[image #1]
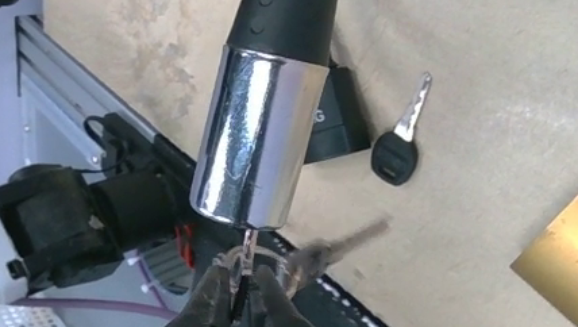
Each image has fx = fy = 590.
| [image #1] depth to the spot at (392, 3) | 31.2 centimeters. |
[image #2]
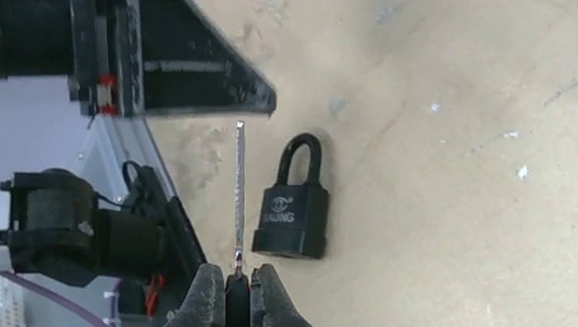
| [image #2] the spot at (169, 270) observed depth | 53.1 centimeters. |
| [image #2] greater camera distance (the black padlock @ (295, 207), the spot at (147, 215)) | The spot at (147, 215). |
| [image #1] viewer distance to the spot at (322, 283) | 39.8 centimeters. |
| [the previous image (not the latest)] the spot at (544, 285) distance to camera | 27.2 centimeters. |
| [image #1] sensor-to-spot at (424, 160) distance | 32.1 centimeters. |
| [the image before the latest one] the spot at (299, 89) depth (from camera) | 13.6 centimeters. |
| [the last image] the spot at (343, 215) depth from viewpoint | 39.0 centimeters. |
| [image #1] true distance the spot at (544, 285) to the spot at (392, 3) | 15.7 centimeters. |
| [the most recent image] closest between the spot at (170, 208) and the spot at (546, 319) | The spot at (546, 319). |
